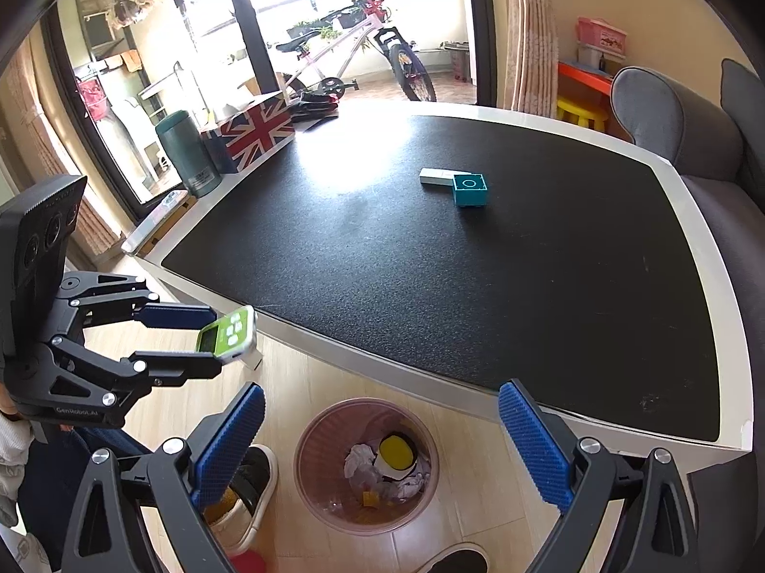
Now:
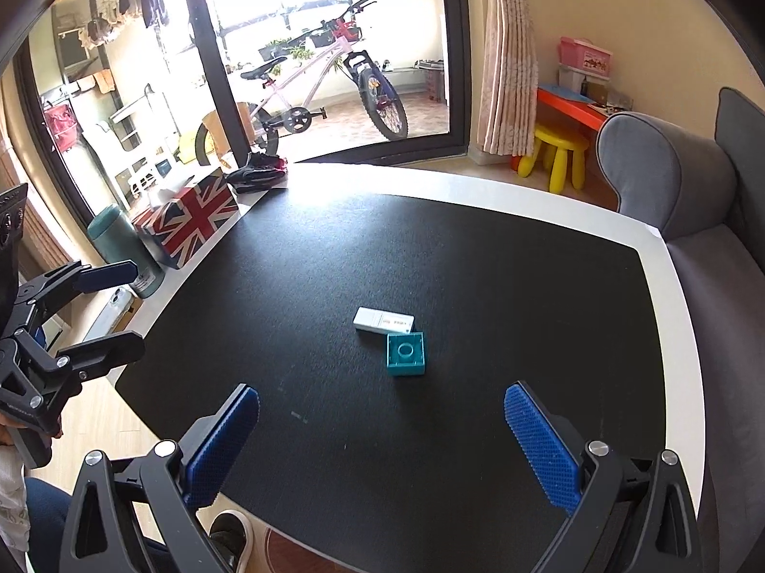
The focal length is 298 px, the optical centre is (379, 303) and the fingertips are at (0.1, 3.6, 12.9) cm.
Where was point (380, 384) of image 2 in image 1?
[448, 214]
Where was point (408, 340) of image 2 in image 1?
[469, 178]
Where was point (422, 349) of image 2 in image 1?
[483, 182]
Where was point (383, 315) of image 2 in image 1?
[444, 171]
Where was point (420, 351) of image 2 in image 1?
[481, 183]
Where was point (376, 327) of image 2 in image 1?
[440, 178]
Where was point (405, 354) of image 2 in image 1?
[469, 185]
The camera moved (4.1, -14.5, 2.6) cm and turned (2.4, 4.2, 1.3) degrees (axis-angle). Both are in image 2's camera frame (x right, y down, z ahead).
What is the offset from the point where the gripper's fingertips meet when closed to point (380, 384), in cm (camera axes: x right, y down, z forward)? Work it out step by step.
Same point in image 1: (448, 214)
Lens distortion: small
Corrected for the turn = (448, 214) rotated by (-2.4, -4.2, -1.3) degrees = (423, 227)
Shift in y = 227 - 384 = -157 px
Pixels from centre = 227 - 303 = -76 px
Depth = (focal length · move down - pixels from centre · move ahead) / shift = (298 · (-14.5) - (-76) · 2.6) / (-157) = (-4321 - (-197.6)) / (-157) = -4123.4 / (-157) = 26.3 cm
Right of the camera ≈ 0.0 cm
Down from the camera ≈ 7.3 cm
From the fingertips = (right, down, depth) - fingertips = (0.0, 7.3, 26.3) - (0.1, 3.6, 12.9) = (-0.1, 3.7, 13.4) cm
If I closed now, would that point be between the fingertips? no
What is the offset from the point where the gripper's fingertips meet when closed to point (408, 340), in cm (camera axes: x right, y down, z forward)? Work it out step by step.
Same point in image 1: (469, 178)
Lens distortion: too large to triangulate
Depth ≈ 25.7 cm
Right of the camera = (x - centre x) · depth / focal length = (408 - 379) · 25.7 / 298 = 2.5 cm
Down from the camera = (y - centre y) · depth / focal length = (340 - 303) · 25.7 / 298 = 3.2 cm
From the fingertips = (right, down, depth) - fingertips = (2.5, 3.2, 25.7) - (0.1, 3.6, 12.9) = (2.4, -0.4, 12.8) cm
If I closed now, would that point be between the fingertips? no
